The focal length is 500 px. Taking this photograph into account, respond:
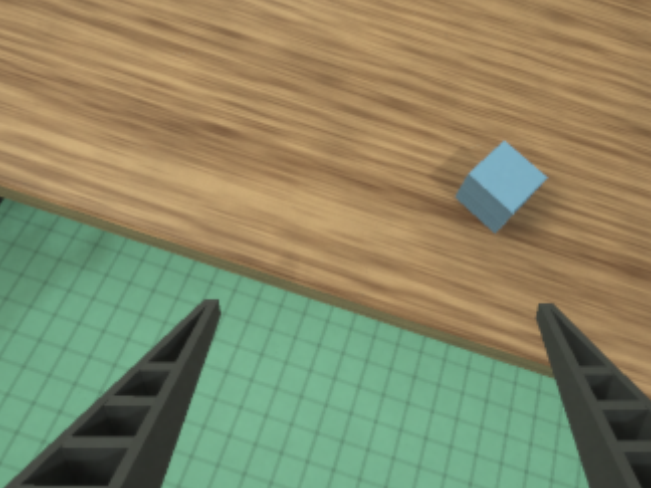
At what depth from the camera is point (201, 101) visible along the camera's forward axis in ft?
1.034

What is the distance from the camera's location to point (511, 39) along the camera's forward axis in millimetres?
336

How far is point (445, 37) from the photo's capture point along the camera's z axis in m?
0.336

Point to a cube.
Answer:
(499, 185)

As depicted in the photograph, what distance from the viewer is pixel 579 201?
0.966 feet

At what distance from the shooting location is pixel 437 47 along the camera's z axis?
333 millimetres

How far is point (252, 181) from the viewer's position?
0.297 meters

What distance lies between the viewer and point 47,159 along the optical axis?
0.301 meters
